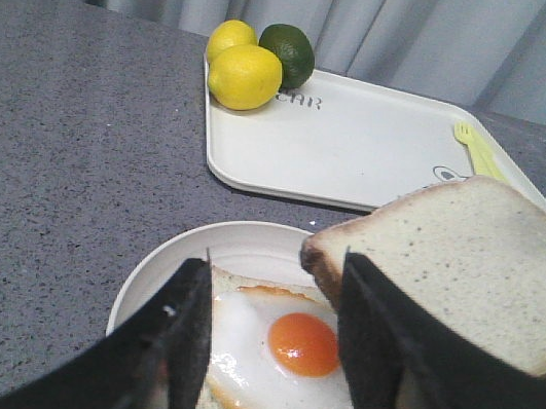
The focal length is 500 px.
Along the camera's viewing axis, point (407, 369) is 7.6 cm out.
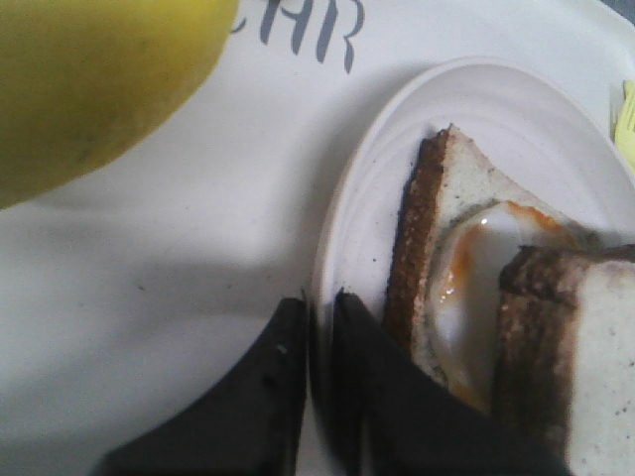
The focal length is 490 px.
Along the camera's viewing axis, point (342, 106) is 16.7 cm out.
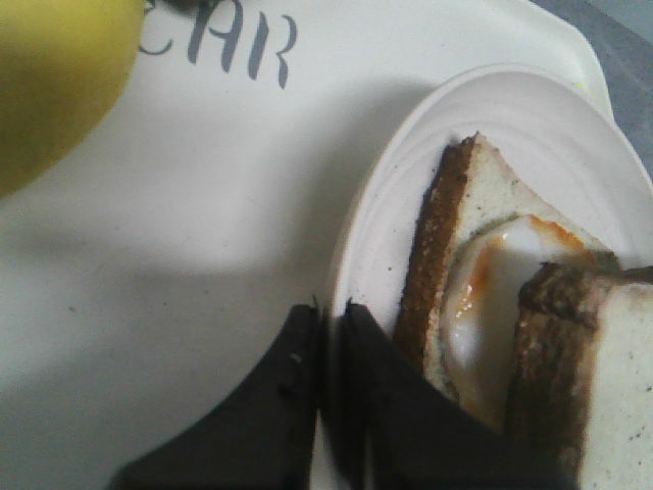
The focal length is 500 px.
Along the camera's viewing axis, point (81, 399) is 12.2 cm out.
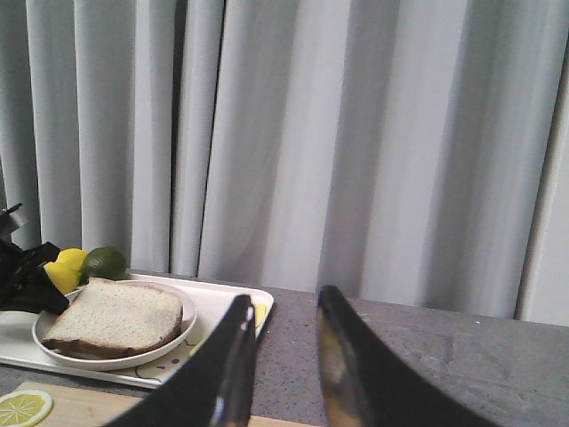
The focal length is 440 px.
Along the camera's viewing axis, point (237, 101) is 72.1 cm out.
